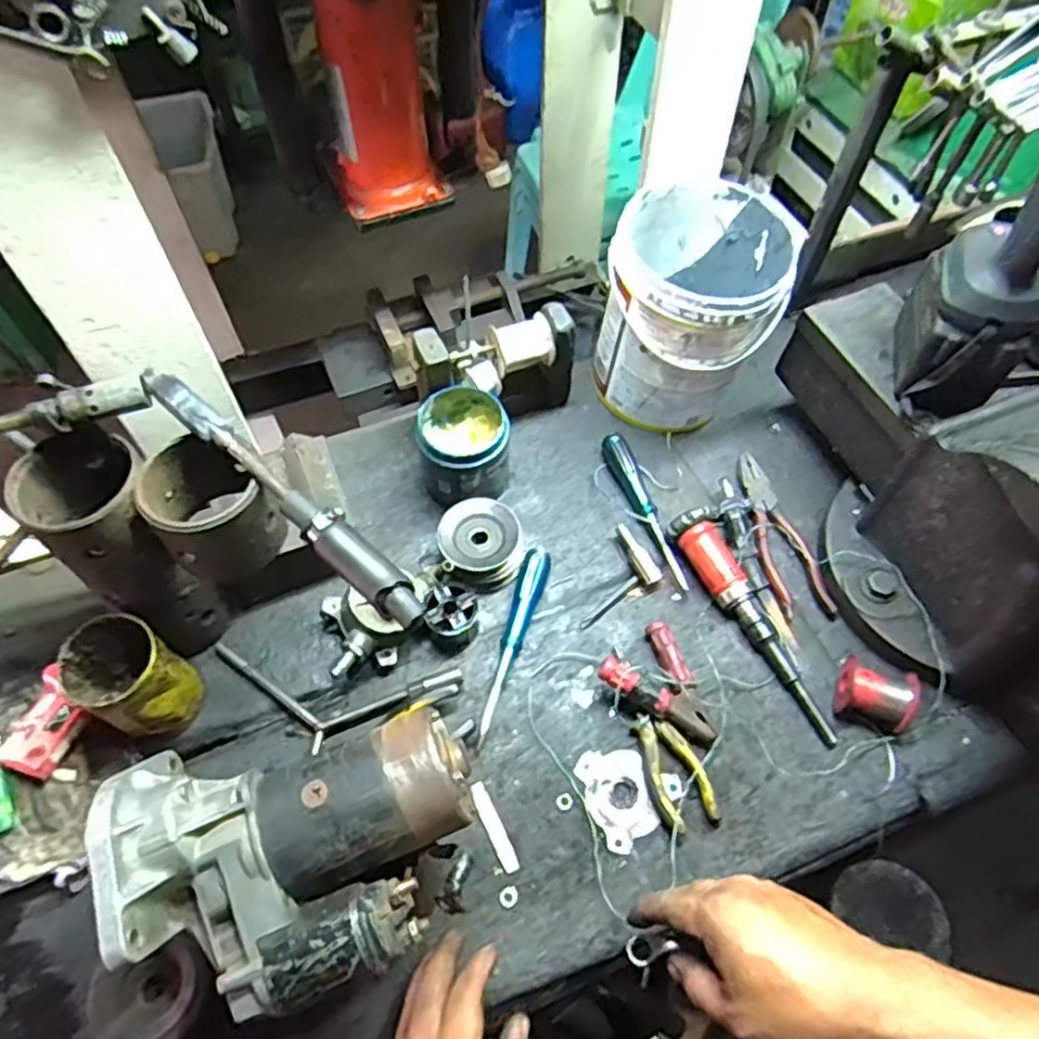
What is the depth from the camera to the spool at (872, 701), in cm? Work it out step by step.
Edges: (835, 685), (919, 710)
True size across the line of sight ≈ 7.9 cm
Apparent size = sqrt((919 - 835)^2 + (710 - 685)^2) = 88 px
Focal length ≈ 730 px
Depth = focal length * true size / apparent size = 730 * 7.9 / 88 = 65.5 cm
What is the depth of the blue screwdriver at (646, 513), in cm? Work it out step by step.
Edges: (606, 435), (688, 585)
True size across the line of sight ≈ 17.9 cm
Apparent size = sqrt((688 - 606)^2 + (585 - 435)^2) = 171 px
Depth = focal length * true size / apparent size = 730 * 17.9 / 171 = 76.4 cm
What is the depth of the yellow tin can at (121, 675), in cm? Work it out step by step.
Edges: (74, 630), (184, 730)
True size across the line of sight ≈ 12.5 cm
Apparent size = sqrt((184 - 74)^2 + (730 - 630)^2) = 149 px
Depth = focal length * true size / apparent size = 730 * 12.5 / 149 = 61.2 cm
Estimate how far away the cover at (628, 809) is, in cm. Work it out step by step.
Edges: (583, 793), (684, 793)
True size across the line of sight ≈ 8.8 cm
Apparent size = 684 - 583 = 101 px
Depth = focal length * true size / apparent size = 730 * 8.8 / 101 = 63.6 cm
